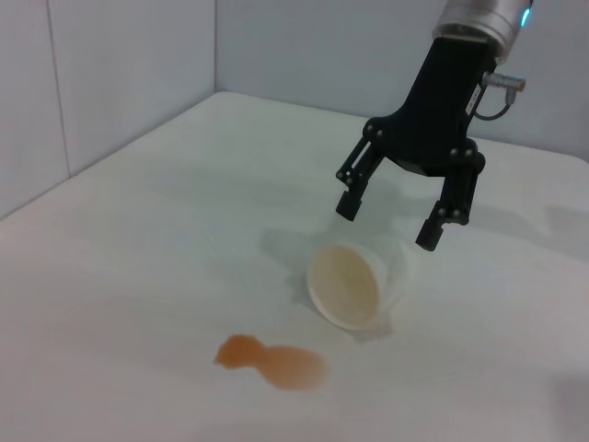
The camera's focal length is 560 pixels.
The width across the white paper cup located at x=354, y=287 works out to 3.7 in.
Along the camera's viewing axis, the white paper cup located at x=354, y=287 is 19.1 in out.
